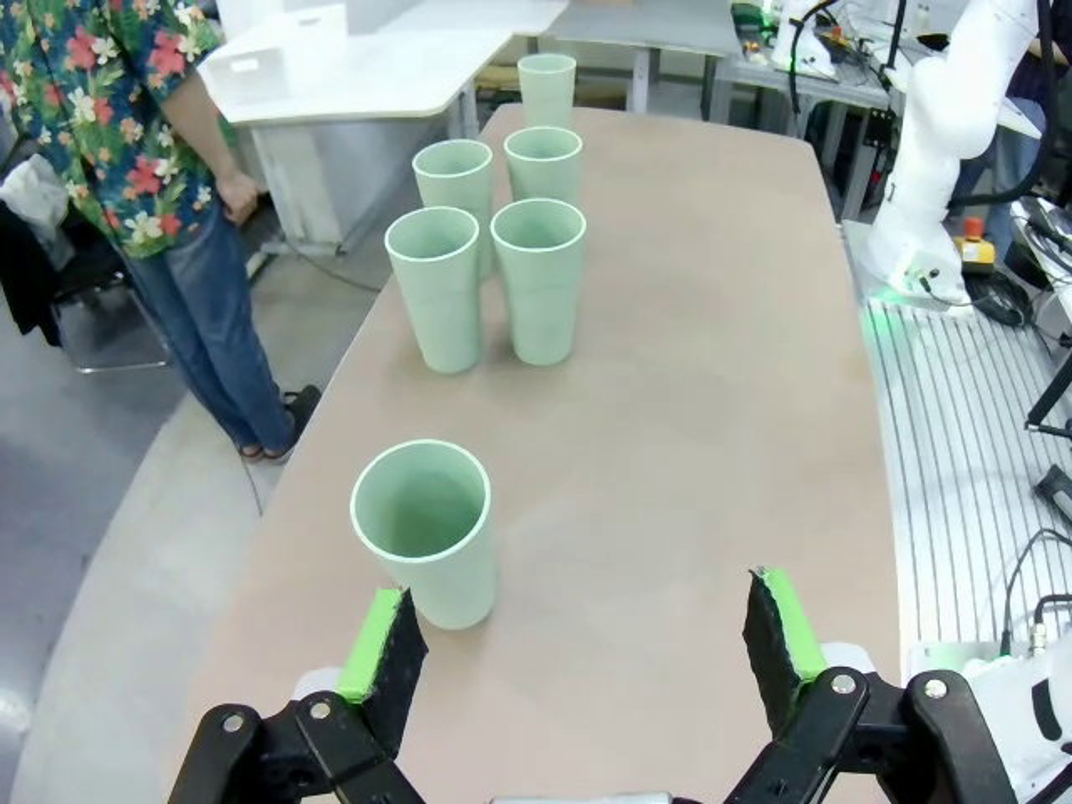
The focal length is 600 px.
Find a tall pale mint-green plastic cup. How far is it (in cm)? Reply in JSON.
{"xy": [538, 233], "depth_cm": 59.4}
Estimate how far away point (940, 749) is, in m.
0.07
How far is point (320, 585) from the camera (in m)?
0.50
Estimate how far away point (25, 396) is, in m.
1.92
